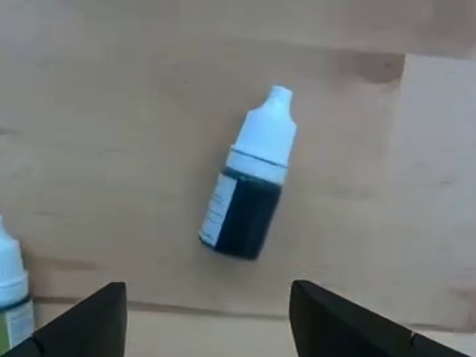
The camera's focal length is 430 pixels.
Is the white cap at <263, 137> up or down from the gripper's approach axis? Up.
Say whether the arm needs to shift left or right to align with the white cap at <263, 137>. Right.
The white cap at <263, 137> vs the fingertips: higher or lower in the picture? Higher.
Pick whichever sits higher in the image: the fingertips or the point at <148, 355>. The fingertips.
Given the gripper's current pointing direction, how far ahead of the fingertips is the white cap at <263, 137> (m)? 0.021 m.
